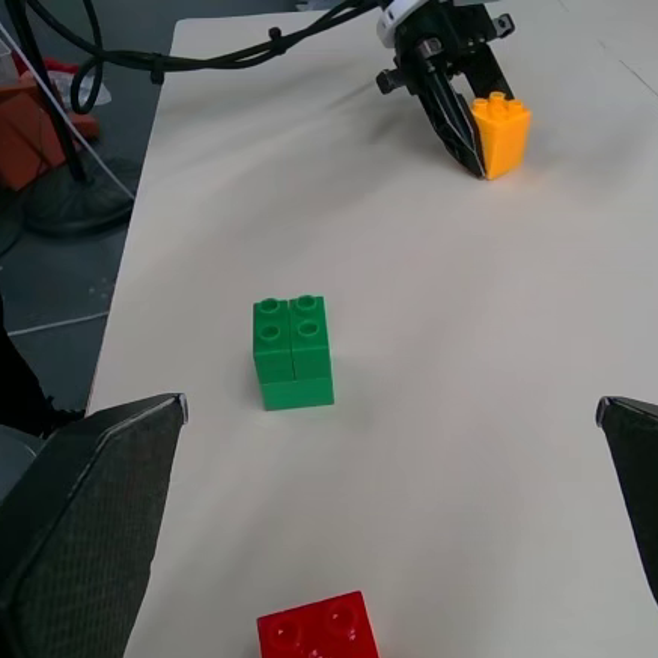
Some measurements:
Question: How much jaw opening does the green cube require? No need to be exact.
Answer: Looks like 29 millimetres.

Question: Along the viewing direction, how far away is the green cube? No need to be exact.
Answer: Approximately 229 millimetres.

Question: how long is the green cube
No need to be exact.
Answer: I'd put the green cube at 45 millimetres.

